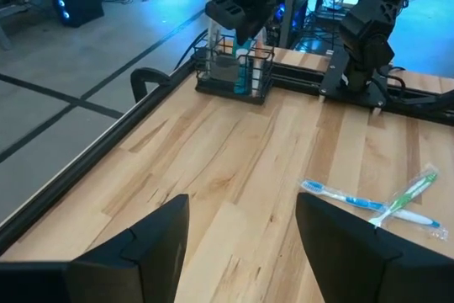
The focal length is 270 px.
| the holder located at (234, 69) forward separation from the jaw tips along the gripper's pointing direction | 42 cm |
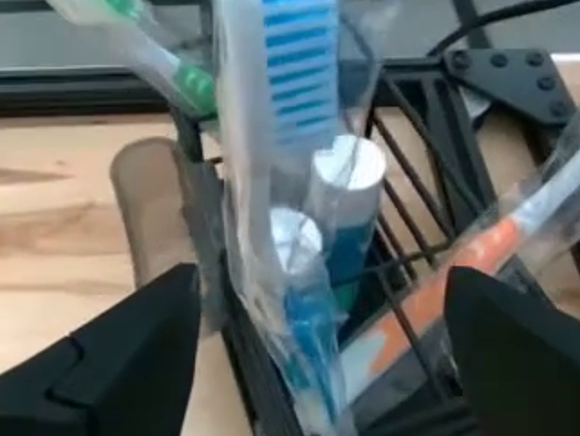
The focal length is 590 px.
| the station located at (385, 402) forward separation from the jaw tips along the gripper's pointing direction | 4 cm |
